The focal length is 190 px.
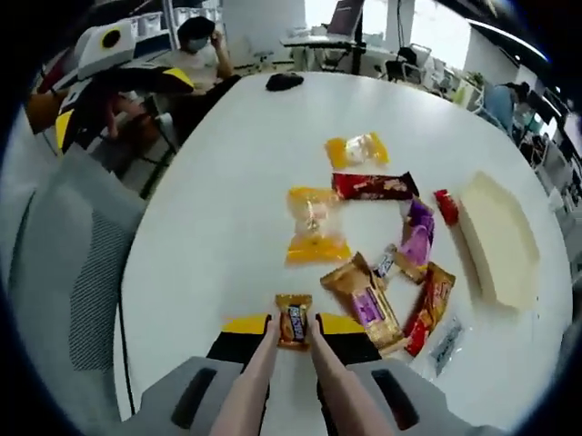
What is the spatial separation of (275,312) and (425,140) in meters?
0.343

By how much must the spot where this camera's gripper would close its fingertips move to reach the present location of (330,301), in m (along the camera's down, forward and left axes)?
(0.004, 0.013, -0.017)

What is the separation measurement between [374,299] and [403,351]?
5.9cm

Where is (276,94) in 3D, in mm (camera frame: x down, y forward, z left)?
(-280, 346, 38)

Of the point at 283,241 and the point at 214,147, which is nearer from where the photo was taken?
the point at 283,241

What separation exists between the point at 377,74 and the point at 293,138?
96.45 inches

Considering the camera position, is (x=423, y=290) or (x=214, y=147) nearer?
(x=423, y=290)

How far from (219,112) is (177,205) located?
0.787 feet

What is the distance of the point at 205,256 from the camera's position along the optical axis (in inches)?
6.46

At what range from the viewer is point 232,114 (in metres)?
0.305

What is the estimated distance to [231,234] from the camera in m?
0.175

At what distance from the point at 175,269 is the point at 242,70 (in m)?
4.598

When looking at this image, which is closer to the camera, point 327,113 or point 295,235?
point 295,235

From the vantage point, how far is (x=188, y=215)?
0.189m

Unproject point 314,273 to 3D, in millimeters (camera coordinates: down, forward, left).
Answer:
(40, 153, -16)

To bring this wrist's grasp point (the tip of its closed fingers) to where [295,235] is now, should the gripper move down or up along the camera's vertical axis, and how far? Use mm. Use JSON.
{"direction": "up", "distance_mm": 46}

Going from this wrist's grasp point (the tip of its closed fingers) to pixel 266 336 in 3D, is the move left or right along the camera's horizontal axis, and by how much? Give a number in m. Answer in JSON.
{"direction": "left", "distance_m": 0.024}

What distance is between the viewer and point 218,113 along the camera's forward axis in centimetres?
31.8

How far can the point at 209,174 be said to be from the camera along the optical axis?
0.220 meters

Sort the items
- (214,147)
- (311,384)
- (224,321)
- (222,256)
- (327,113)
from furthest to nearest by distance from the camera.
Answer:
(327,113) → (214,147) → (222,256) → (224,321) → (311,384)

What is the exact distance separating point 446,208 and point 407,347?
158 millimetres

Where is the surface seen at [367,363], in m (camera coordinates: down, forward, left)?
(0.052, 0.054, -0.027)

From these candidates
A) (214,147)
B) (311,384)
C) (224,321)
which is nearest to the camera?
(311,384)

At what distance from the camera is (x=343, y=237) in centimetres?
16.3

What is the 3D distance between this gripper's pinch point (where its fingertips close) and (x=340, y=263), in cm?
4.5

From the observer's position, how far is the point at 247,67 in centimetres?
310.0

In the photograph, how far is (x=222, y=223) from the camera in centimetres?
18.2
